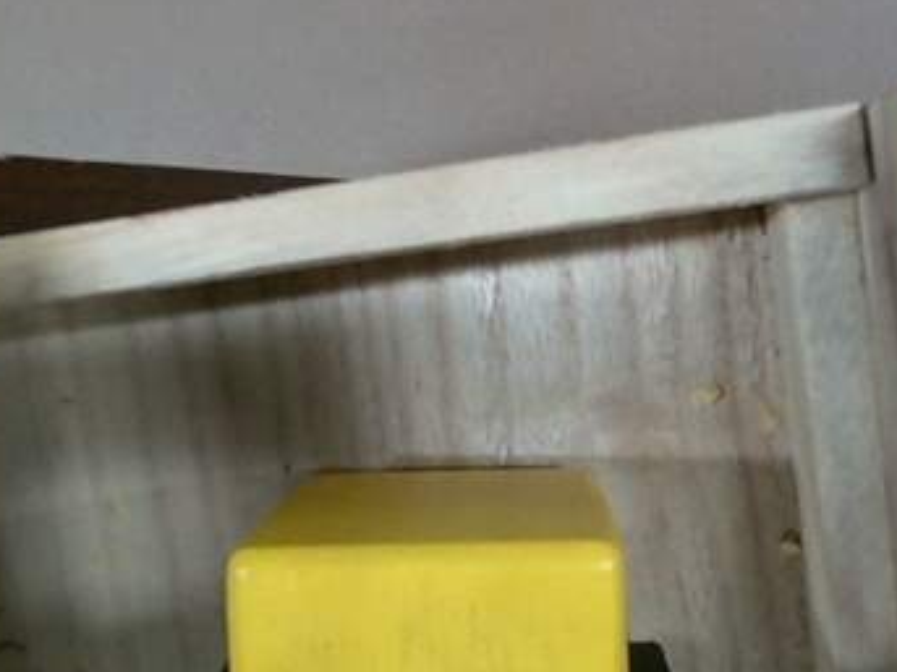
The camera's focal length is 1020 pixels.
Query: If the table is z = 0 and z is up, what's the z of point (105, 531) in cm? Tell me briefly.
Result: Measured up from the table, point (105, 531) is at 15.3 centimetres.
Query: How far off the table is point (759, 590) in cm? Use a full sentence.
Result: Relative to the table, the height of point (759, 590) is 13.5 centimetres.
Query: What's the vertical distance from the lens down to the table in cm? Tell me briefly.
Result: The lens's height over the table is 29.8 centimetres.
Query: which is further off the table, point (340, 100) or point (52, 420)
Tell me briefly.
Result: Of point (340, 100) and point (52, 420), point (52, 420) is higher.
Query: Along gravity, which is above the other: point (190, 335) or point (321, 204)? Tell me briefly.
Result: Of point (190, 335) and point (321, 204), point (321, 204) is higher.
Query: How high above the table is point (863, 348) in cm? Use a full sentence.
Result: Relative to the table, the height of point (863, 348) is 16.4 centimetres.
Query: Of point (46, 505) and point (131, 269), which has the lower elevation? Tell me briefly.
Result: Of point (46, 505) and point (131, 269), point (46, 505) is lower.
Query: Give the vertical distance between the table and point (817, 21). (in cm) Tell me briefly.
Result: Point (817, 21) is 0.0 centimetres above the table.
